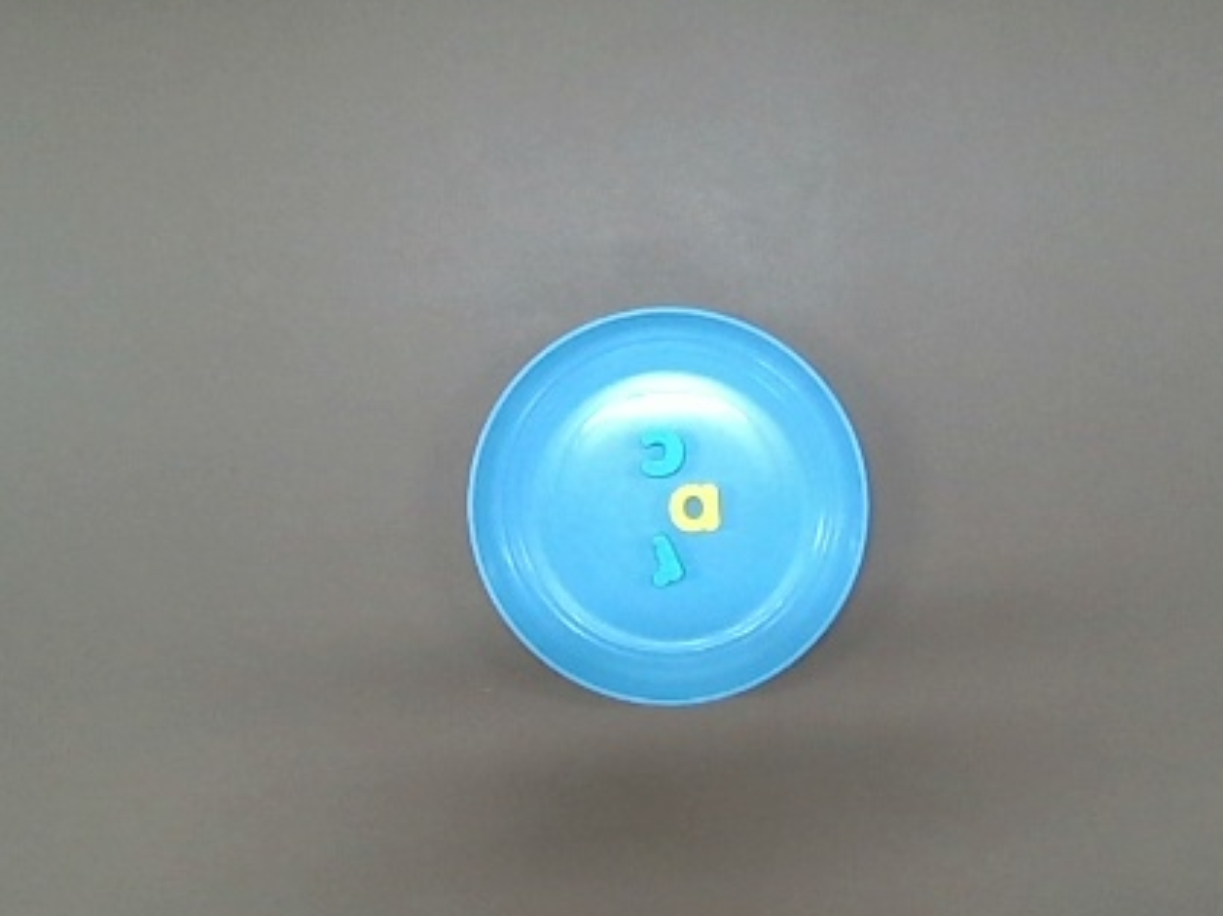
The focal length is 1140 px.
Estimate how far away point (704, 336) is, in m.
0.561
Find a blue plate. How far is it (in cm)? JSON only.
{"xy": [669, 479], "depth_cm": 57.7}
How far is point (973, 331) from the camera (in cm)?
56.9
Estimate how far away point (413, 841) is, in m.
0.610
